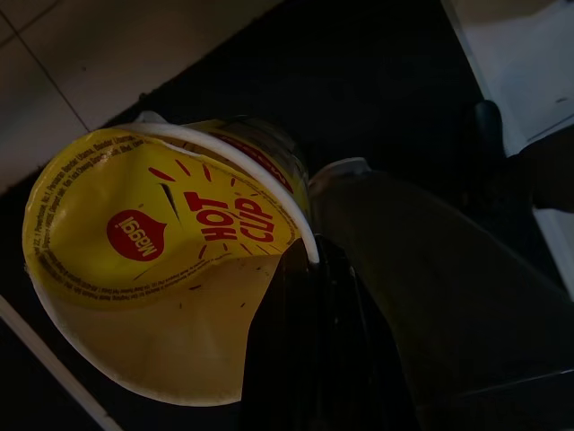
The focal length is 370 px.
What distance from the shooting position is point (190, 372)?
0.388 feet

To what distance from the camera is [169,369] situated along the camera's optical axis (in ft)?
0.38

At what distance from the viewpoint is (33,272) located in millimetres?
103

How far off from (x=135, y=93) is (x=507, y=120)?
61.3cm

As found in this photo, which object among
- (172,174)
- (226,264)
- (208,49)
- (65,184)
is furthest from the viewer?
(208,49)

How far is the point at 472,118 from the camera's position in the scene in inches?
22.98

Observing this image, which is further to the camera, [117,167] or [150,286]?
[150,286]

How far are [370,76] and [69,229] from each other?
21.73 inches

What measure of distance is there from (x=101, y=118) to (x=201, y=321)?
0.58 m

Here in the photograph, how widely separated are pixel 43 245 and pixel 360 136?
1.790 ft

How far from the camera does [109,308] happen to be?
123mm

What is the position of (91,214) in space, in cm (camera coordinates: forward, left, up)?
(11.4, 6.2, 0.0)

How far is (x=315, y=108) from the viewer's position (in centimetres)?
58.7

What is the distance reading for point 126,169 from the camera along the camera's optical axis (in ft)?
0.38

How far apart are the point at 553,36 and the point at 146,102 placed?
0.66 metres

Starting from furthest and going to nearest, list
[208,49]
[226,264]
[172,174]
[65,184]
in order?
[208,49], [226,264], [172,174], [65,184]

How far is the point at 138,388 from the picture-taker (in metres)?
0.11

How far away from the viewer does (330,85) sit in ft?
1.90

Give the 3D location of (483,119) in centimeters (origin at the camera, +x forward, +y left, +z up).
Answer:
(57.8, -30.8, 15.1)

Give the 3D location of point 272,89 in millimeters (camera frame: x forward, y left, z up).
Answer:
(580, 28, 199)

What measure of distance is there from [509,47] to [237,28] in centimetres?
42.9

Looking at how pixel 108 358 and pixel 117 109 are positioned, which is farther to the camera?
pixel 117 109
